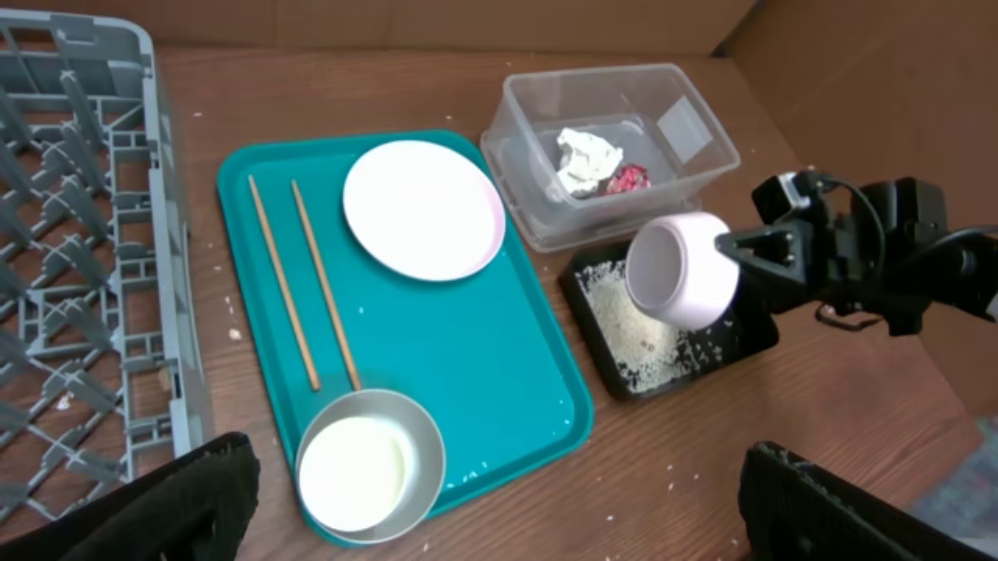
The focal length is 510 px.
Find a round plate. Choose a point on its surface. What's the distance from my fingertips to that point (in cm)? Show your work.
Where the fingertips would meet: at (495, 460), depth ≈ 9.5 cm
Round plate: at (421, 197), depth ≈ 59.2 cm
Forward = object depth - fingertip depth = 59.2 - 9.5 = 49.7 cm
Right of the fingertips ≈ -9.1 cm
Down from the fingertips ≈ -13.2 cm
Distance = sqrt(forward^2 + right^2 + down^2) = sqrt(49.7^2 + (-9.1)^2 + (-13.2)^2) = 52.2 cm
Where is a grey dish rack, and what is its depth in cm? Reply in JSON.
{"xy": [84, 111], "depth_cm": 45.3}
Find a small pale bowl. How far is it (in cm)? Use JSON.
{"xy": [382, 404], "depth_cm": 44.6}
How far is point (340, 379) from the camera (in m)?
0.475
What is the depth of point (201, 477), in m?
0.078
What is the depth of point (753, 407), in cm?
64.7
